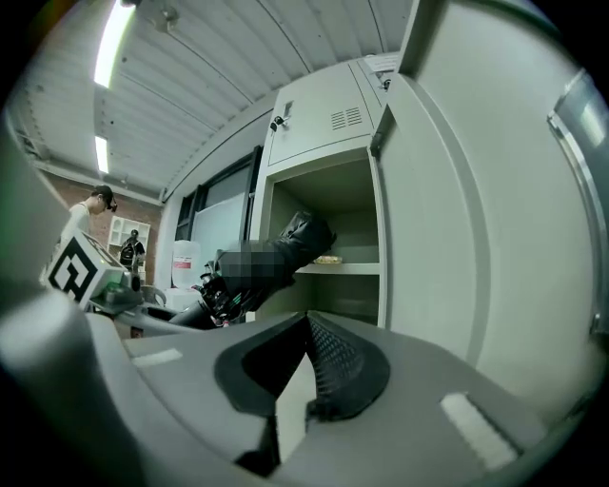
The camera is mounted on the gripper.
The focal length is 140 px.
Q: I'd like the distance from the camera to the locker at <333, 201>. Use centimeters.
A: roughly 47.8 cm
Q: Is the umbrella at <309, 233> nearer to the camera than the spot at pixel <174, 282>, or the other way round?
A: the umbrella at <309, 233>
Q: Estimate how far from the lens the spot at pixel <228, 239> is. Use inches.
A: roughly 63.4 in
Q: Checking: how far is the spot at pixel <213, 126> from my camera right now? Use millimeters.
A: roughly 1442 mm
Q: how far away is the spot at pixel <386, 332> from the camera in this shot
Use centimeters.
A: roughly 7.2 cm
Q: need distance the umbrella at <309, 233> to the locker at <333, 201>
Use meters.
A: roughly 0.302 m
